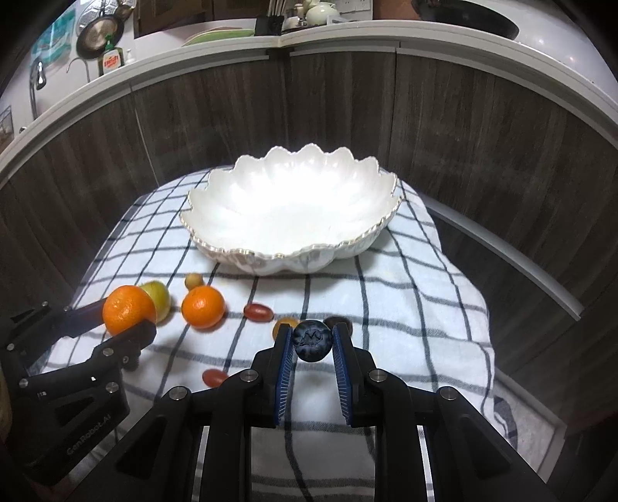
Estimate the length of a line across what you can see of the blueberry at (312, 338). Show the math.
Real size ~ 2.2 cm
Edges: (312, 319), (312, 362)
Size in pixels = 362 - 319 = 43 px
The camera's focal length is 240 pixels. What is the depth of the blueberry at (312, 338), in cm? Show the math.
Depth = focal length * real size / size in pixels = 240 * 2.2 / 43 = 12.3 cm
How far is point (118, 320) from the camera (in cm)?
11.2
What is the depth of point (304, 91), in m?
0.55
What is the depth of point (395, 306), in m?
0.23
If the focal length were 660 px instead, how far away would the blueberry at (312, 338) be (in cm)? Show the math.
Depth = focal length * real size / size in pixels = 660 * 2.2 / 43 = 33.8 cm
